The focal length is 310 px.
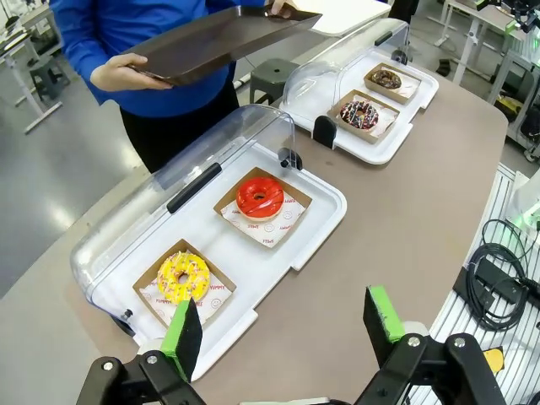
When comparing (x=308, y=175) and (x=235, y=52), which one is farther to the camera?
(x=308, y=175)

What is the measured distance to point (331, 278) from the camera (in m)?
0.52

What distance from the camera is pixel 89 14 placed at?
0.50 m

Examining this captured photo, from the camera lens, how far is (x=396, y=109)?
722 millimetres

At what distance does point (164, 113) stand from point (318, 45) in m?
2.38

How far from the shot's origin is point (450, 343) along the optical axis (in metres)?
0.09

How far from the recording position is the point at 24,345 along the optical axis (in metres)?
1.16

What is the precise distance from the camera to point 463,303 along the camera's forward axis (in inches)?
23.63

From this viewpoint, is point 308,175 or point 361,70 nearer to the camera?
point 308,175

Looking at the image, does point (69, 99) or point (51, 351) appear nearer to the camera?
point (51, 351)

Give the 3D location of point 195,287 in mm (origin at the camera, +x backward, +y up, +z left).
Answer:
(-484, -133, 123)

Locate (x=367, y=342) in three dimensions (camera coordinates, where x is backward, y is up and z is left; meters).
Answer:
(-0.452, -0.224, -0.161)

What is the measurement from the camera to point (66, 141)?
2.15 metres

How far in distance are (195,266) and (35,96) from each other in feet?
11.87

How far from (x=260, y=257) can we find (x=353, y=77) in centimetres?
60.8

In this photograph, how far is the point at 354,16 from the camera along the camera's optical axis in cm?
112.4

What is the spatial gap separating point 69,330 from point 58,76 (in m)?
2.84
